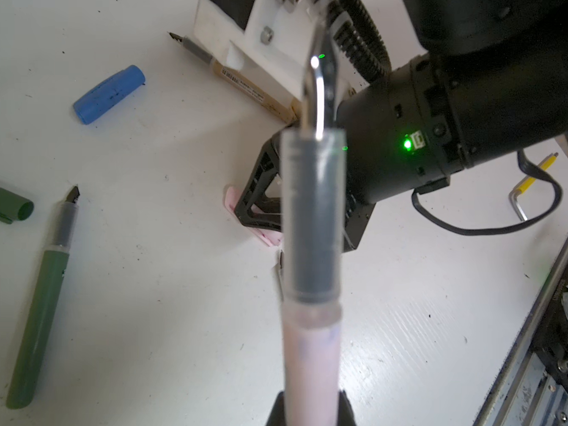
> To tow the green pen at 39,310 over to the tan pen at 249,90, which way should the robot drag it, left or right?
Right.
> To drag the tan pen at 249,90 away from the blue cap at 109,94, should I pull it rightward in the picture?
Yes.
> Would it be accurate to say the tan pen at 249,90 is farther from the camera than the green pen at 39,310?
Yes.
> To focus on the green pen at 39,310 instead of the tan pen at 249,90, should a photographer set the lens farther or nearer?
Nearer.
